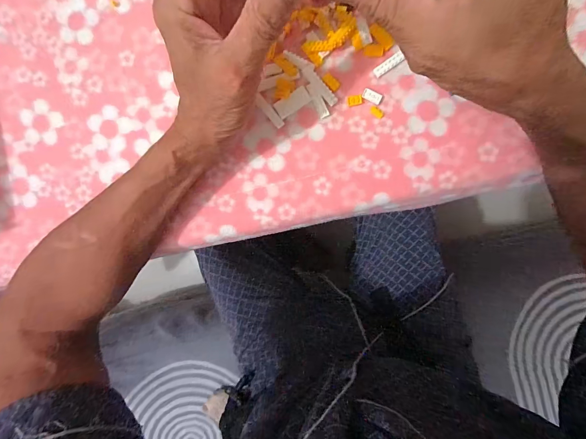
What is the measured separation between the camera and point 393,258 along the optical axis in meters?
0.495

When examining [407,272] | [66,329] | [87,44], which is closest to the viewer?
[66,329]

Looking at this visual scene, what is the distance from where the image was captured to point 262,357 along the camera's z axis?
1.642 feet

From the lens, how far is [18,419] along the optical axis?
8.02 inches

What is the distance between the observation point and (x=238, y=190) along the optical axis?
274 mm

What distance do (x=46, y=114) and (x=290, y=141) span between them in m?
0.243

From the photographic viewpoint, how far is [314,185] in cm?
26.8

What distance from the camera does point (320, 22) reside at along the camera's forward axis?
25.4cm

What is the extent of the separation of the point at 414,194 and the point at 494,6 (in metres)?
0.152

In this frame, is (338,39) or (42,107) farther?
(42,107)

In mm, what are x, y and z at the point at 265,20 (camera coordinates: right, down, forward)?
(-14, -105, 154)

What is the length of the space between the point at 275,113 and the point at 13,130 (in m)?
0.263

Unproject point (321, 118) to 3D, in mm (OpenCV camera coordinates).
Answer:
(26, -90, 263)

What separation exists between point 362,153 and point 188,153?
0.147m

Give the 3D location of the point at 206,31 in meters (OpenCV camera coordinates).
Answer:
(-0.050, -0.110, 0.171)

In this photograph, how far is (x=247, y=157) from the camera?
0.272m

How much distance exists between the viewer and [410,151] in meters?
0.259

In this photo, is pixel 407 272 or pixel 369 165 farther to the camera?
pixel 407 272

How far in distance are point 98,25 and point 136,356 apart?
1.955 feet

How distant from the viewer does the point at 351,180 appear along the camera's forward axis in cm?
26.6

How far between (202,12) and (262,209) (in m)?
0.153

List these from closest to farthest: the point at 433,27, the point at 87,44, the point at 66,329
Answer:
1. the point at 433,27
2. the point at 66,329
3. the point at 87,44
